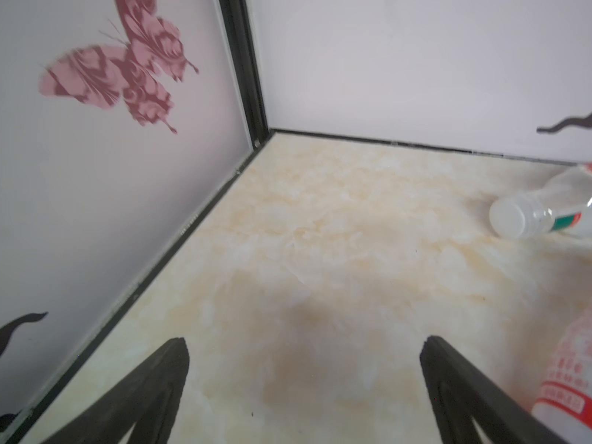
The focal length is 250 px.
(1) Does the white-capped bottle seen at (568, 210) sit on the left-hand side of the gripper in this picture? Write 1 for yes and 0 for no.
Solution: 0
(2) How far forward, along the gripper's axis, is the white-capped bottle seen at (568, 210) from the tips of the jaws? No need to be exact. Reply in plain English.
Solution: The forward offset of the white-capped bottle seen at (568, 210) from the gripper's fingertips along the gripper's pointing direction is 15cm.
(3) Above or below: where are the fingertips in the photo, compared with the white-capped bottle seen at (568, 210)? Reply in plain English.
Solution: In the photo, the fingertips are below the white-capped bottle seen at (568, 210).
